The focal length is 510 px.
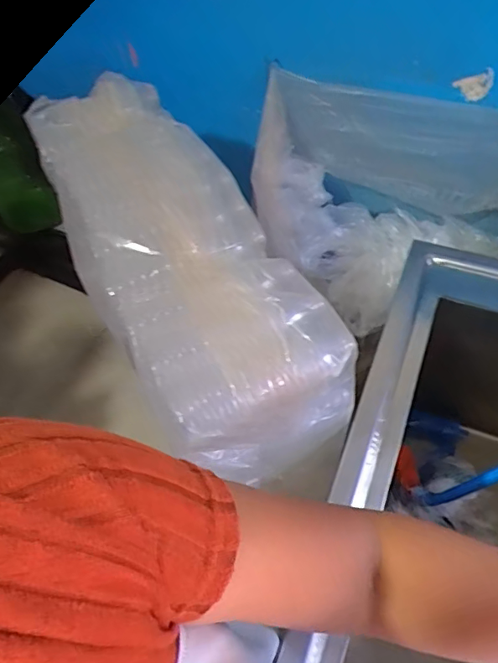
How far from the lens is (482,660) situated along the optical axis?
319 mm

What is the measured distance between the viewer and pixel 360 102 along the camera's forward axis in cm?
85.1

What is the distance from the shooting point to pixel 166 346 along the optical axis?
556mm

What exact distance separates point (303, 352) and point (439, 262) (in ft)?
1.230

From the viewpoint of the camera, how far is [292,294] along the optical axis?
1.887 feet

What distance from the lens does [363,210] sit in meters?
1.002

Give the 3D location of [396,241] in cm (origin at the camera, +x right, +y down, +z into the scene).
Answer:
(27.9, -16.9, 95.5)

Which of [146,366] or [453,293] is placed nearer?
[146,366]

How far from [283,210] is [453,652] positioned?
2.481 ft

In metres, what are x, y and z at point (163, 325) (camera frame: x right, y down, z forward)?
(-0.097, -0.007, 0.569)

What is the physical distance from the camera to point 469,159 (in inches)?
33.79

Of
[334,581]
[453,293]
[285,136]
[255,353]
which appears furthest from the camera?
[285,136]

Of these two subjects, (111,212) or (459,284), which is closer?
(111,212)

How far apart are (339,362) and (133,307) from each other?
0.782 ft

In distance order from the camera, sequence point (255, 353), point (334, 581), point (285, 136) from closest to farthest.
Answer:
point (334, 581), point (255, 353), point (285, 136)

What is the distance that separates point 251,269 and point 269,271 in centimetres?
2.3

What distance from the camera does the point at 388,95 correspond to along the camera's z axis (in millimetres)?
835

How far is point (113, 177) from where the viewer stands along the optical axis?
700mm

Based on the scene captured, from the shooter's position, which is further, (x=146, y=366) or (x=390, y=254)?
(x=390, y=254)

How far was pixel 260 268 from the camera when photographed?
59.9 cm

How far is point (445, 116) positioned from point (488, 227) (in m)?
0.237

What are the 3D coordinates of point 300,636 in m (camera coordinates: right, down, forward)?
(0.053, 0.314, 0.520)

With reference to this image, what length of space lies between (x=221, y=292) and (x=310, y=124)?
539 mm
